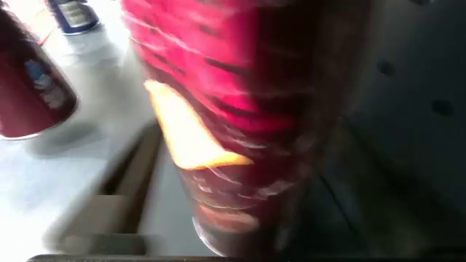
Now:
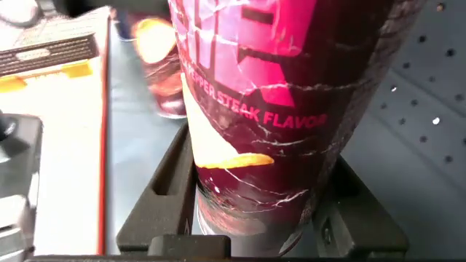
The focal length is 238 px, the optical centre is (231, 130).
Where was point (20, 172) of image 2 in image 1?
out of view
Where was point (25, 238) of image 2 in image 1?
out of view
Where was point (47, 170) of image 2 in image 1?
out of view
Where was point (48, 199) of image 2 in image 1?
out of view
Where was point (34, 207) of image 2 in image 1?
out of view
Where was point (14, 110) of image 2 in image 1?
out of view
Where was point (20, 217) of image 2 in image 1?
out of view
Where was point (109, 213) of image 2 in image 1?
out of view
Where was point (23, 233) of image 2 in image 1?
out of view
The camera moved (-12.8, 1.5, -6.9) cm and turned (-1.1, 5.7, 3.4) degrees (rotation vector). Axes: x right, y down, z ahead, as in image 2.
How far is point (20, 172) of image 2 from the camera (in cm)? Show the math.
In image 1: out of view, so can't triangulate
Depth ~ 38.4 cm
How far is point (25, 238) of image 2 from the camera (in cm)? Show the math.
In image 1: out of view, so can't triangulate
Depth ~ 33.0 cm
